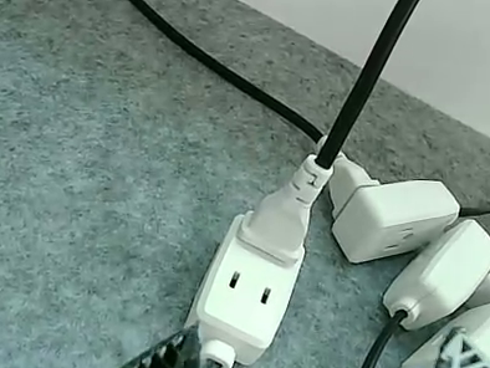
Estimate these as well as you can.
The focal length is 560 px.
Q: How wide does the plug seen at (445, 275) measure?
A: 2.5 cm.
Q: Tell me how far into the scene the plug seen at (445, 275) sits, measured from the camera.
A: 21.3 cm.
